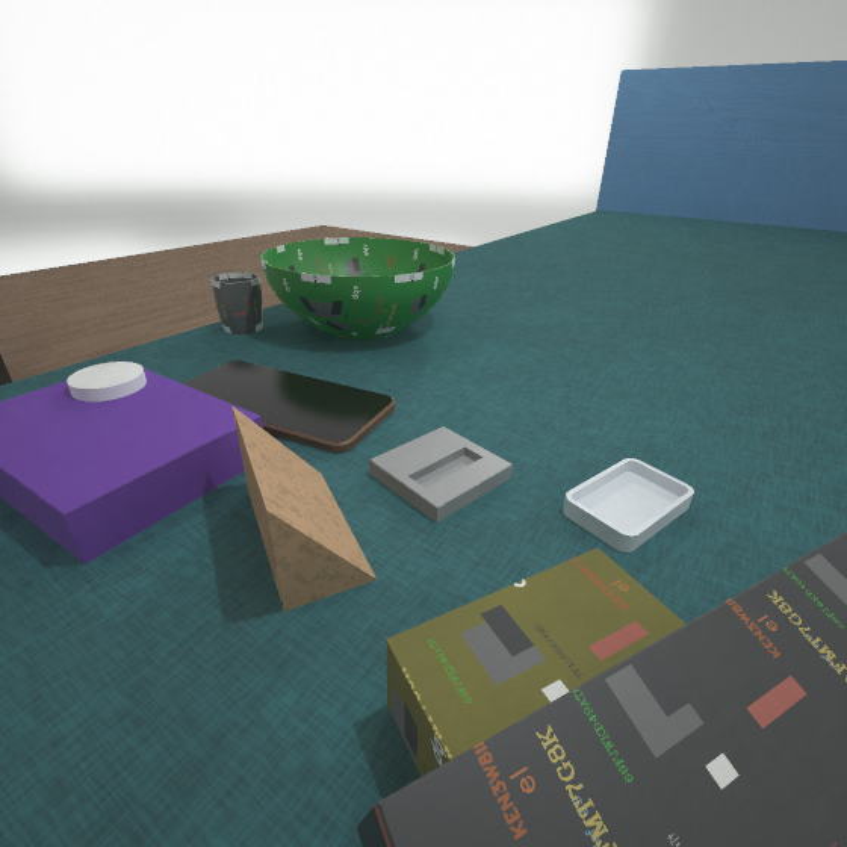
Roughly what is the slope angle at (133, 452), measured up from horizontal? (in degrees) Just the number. 0
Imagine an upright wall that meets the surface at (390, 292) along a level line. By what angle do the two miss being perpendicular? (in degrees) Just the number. 78
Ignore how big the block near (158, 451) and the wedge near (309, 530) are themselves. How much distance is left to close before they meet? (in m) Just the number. 0.018
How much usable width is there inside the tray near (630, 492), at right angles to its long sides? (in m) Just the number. 0.037
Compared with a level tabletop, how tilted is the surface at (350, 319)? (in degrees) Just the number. 50
